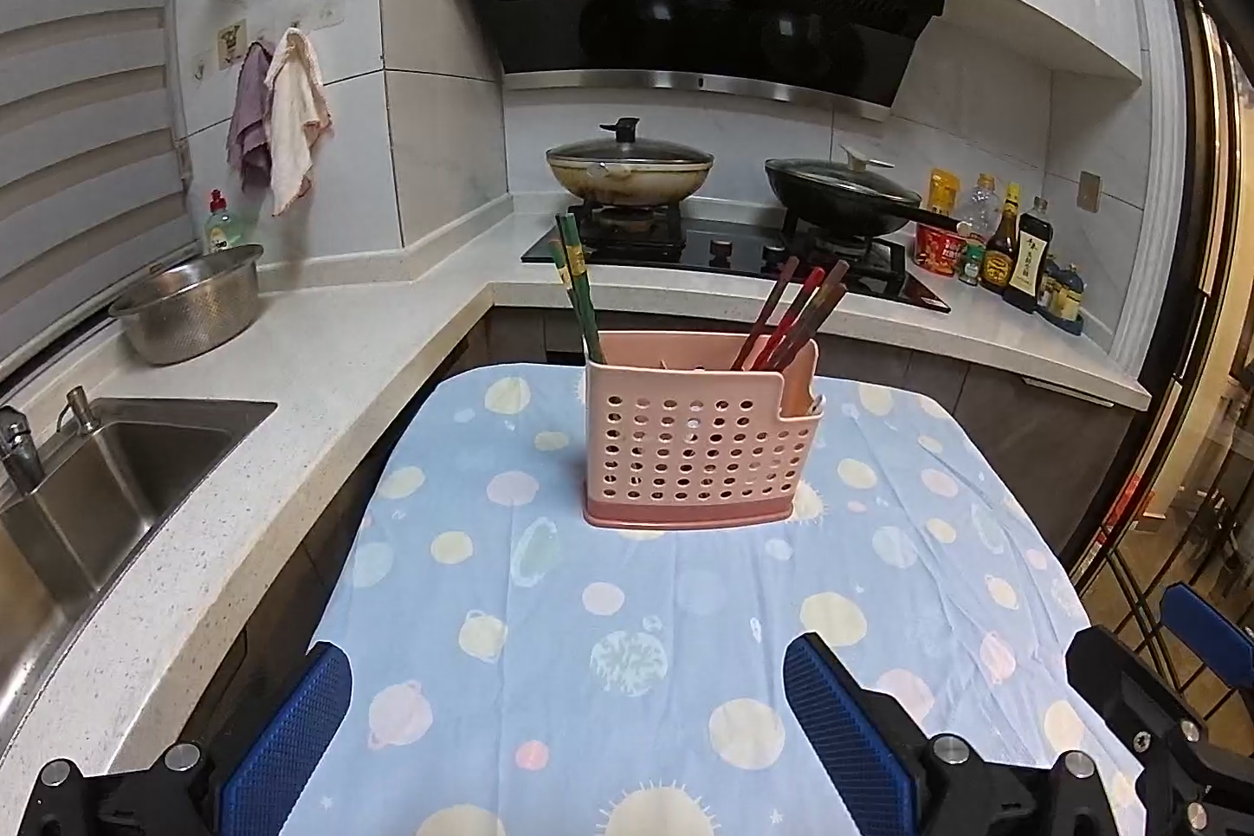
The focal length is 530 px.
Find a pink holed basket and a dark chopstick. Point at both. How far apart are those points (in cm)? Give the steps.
Pink holed basket: pixel (688, 443), depth ≈ 38.0 cm
Dark chopstick: pixel (789, 268), depth ≈ 35.9 cm
Difference across the image ≈ 15.9 cm
Depth difference = 38.0 − 35.9 = 2.1 cm
Distance = √(difference across the image² + depth difference²) = √(15.9² + 2.1²) = 16.0 cm
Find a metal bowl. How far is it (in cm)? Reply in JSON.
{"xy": [193, 307], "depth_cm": 58.5}
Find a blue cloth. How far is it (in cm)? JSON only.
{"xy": [568, 823], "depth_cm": 25.1}
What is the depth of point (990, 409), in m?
0.701
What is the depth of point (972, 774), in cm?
5.5
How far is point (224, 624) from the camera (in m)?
0.306
